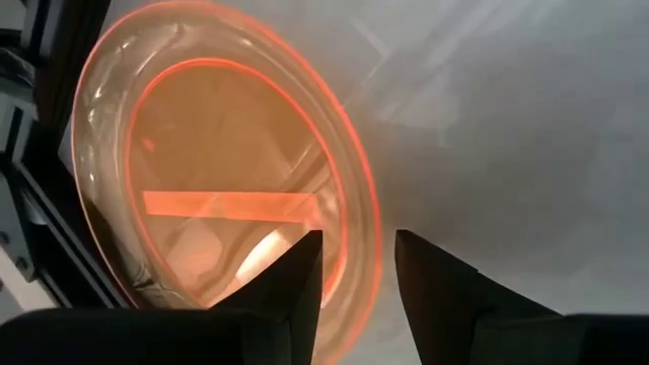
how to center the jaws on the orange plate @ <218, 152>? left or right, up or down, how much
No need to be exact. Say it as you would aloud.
Left by five centimetres, up by two centimetres.
